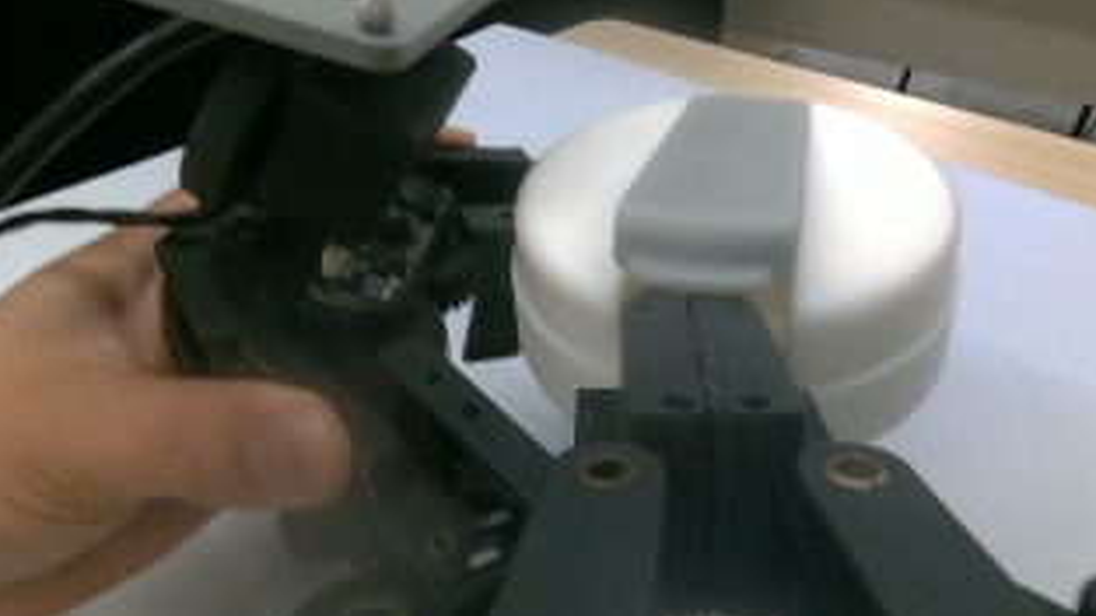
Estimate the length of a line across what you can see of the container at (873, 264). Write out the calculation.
True size ≈ 7.5 cm
Opposite edges: (512, 240), (959, 283)
Apparent size = √((959 - 512)² + (283 - 240)²) = 449 px
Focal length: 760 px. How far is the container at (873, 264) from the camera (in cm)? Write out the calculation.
Distance from the camera = focal length × true size / apparent size = 760 × 7.5 / 449 = 12.7 cm
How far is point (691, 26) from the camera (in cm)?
133.6
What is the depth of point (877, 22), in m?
1.43
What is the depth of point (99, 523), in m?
0.14
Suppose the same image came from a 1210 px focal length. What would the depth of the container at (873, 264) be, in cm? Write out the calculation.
Distance from the camera = focal length × true size / apparent size = 1210 × 7.5 / 449 = 20.2 cm
